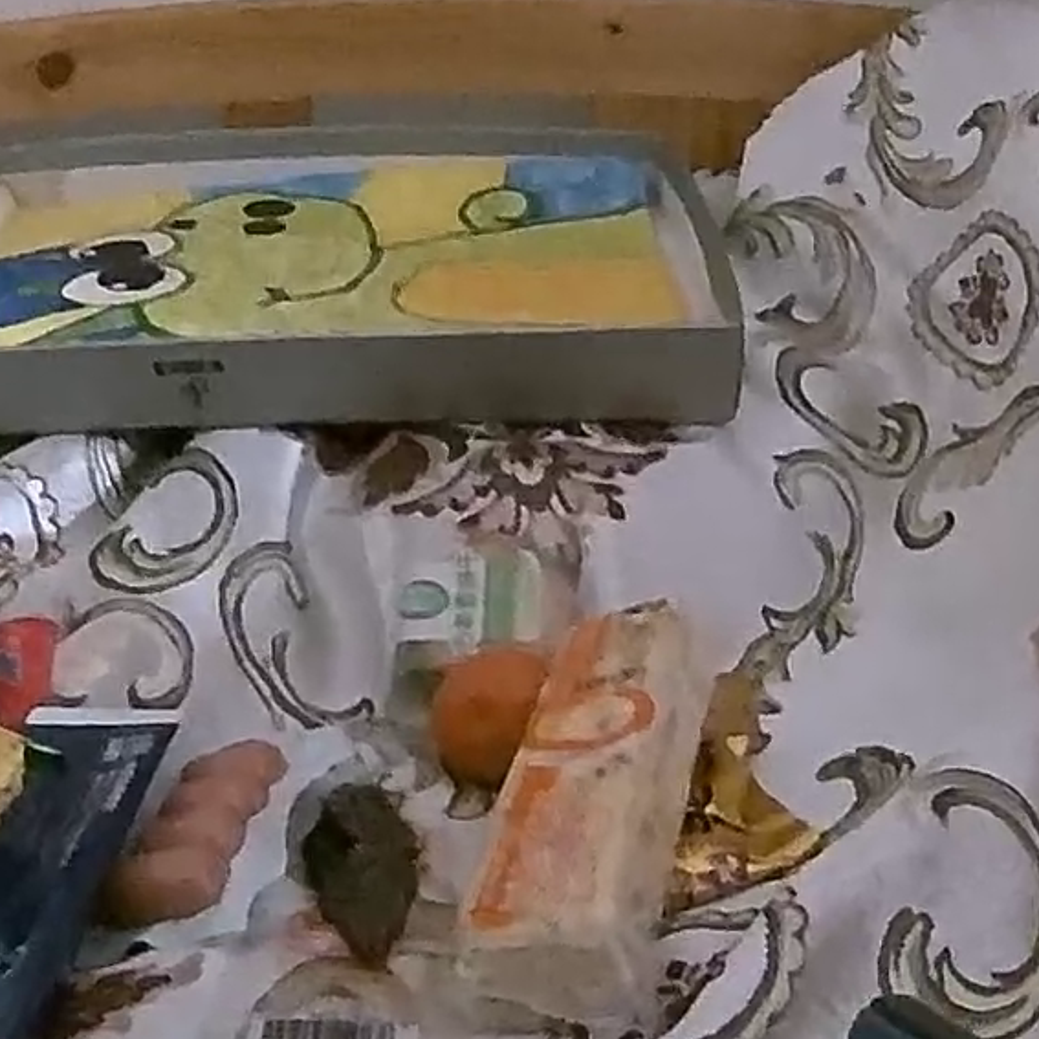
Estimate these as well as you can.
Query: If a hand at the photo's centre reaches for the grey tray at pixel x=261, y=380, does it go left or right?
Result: left
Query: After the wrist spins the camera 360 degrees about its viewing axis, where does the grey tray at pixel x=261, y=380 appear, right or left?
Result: left
